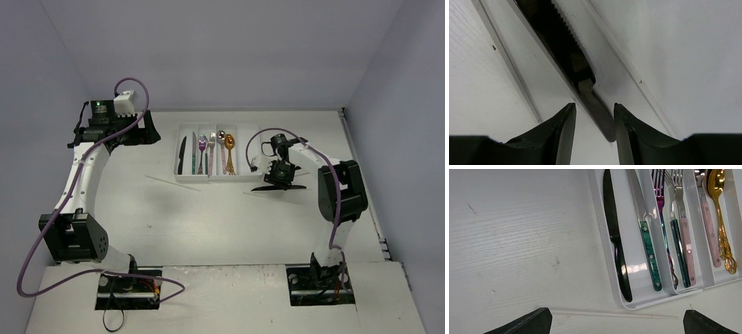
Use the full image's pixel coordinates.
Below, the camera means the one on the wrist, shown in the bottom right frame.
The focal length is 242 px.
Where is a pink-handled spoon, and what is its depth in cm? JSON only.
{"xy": [704, 203], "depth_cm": 41.6}
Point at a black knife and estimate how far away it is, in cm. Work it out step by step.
Location: (615, 240)
Edge pixels: (603, 173), (626, 301)
Apparent size = √((626 − 603)² + (301 − 173)²) = 130 px
Actual size ≈ 20.1 cm
Depth = focal length × actual size / apparent size = 242 × 20.1 / 130 = 37.4 cm
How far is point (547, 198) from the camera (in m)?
0.351
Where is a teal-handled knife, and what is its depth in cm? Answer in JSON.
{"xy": [644, 240], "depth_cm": 38.6}
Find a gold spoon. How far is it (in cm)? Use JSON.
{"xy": [721, 215], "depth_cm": 42.8}
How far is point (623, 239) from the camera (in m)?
0.382
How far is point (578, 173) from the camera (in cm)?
36.4
